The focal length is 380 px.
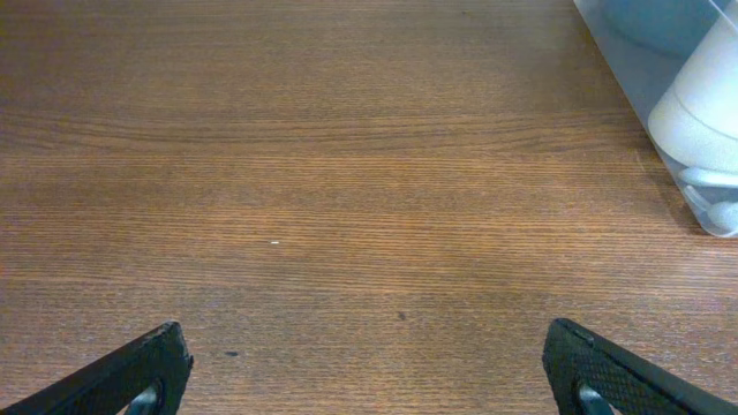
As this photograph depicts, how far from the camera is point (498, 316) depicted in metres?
0.20

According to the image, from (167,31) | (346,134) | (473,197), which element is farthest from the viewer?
(167,31)

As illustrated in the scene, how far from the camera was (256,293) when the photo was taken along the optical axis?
210mm

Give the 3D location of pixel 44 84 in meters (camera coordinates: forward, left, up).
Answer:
(0.315, 0.277, 0.105)

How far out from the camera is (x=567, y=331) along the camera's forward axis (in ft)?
0.28

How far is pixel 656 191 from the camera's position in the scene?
0.768 ft

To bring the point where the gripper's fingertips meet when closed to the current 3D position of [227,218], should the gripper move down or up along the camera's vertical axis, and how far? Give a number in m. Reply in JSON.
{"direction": "up", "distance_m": 0.027}

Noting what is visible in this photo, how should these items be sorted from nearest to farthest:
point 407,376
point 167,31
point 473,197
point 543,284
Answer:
point 407,376 → point 543,284 → point 473,197 → point 167,31

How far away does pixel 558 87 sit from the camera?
0.29 metres

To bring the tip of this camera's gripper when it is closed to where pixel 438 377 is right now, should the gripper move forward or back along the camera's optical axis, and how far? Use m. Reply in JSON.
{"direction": "forward", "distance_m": 0.088}

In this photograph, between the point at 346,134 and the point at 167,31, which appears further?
the point at 167,31

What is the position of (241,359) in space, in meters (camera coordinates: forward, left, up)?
(0.192, 0.066, -0.078)

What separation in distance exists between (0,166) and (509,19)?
1.386 feet

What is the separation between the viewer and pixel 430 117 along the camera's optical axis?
0.28 m

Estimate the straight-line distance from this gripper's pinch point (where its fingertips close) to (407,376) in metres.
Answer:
0.10

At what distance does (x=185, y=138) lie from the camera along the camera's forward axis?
27.5 cm

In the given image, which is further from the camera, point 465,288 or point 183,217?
point 183,217

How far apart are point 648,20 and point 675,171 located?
0.10 m

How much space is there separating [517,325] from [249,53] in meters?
0.30

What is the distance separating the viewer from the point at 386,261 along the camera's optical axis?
217 millimetres

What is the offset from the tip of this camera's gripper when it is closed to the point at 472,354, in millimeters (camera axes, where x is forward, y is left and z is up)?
(93, -52, -40)

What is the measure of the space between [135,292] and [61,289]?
0.04 m

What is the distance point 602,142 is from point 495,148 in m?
0.07

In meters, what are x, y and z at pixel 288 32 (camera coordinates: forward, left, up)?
(0.339, 0.074, 0.160)

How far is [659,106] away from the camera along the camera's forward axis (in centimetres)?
23.9

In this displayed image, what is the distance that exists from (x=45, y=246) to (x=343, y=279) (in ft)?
0.62

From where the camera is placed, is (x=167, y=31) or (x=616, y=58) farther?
(x=167, y=31)
